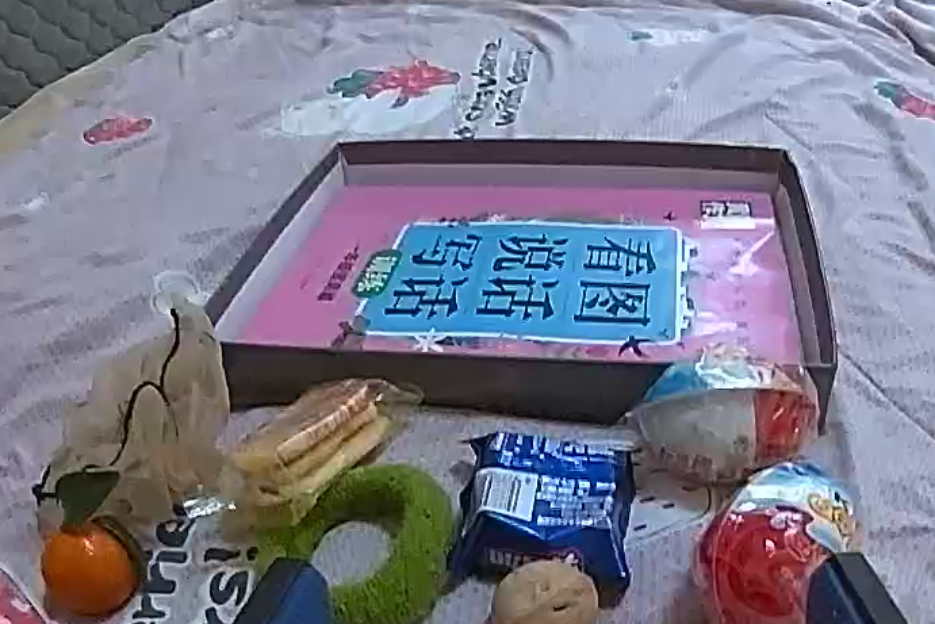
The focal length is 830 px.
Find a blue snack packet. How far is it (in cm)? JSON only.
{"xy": [540, 494], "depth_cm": 28.5}
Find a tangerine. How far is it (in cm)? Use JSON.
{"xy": [89, 567], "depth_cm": 26.2}
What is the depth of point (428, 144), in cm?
53.1
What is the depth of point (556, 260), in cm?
45.8
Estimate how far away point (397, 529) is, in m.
0.298
